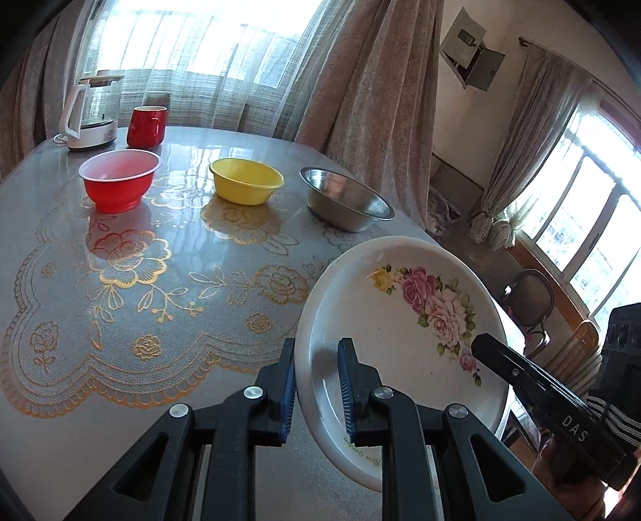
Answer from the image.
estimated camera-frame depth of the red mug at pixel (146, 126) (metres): 0.331
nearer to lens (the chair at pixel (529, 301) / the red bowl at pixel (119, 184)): red bowl
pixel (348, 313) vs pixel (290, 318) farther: pixel (290, 318)
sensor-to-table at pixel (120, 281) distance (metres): 0.164
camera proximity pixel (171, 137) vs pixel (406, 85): pixel (171, 137)
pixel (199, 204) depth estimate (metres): 0.293
